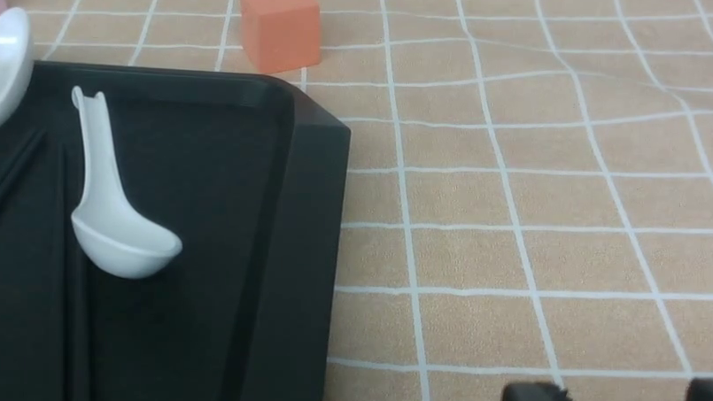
Camera distance of the thin black gold-banded chopsticks at column 82, row 344? Use a full sentence. Answer: Seen from the camera, the thin black gold-banded chopsticks at column 82, row 344 lie at a depth of 296 millimetres.
Between the thin black gold-banded chopsticks at column 82, row 344 and the white ceramic soup spoon at column 113, row 217, what's the distance? Use a full sentence. Answer: The white ceramic soup spoon at column 113, row 217 lies at a distance from the thin black gold-banded chopsticks at column 82, row 344 of about 61 millimetres.
Which one is more in the foreground, the flat matte black tray at column 283, row 289 or the white ceramic soup spoon at column 113, row 217? Use a full sentence. Answer: In the depth comparison of the flat matte black tray at column 283, row 289 and the white ceramic soup spoon at column 113, row 217, the closer one is the flat matte black tray.
What's the camera depth reading for the tan grid tablecloth at column 558, row 227? Use a full sentence. Answer: From the viewpoint of this photo, the tan grid tablecloth at column 558, row 227 is 370 millimetres away.
Range to the surface at column 562, row 42? Use a full sentence. Answer: As far as I can tell, the surface at column 562, row 42 is 533 millimetres from the camera.
Let me know the depth of the surface at column 645, row 230. Use a full sentence. Answer: The camera sees the surface at column 645, row 230 at a depth of 369 millimetres.
How far is the surface at column 176, row 44 from where the picture was taken? Use a full sentence. Answer: The surface at column 176, row 44 is at a depth of 515 millimetres.
I'd like the distance from the camera to the surface at column 645, row 378. Use a full sentence. Answer: The camera's distance to the surface at column 645, row 378 comes out to 301 millimetres.
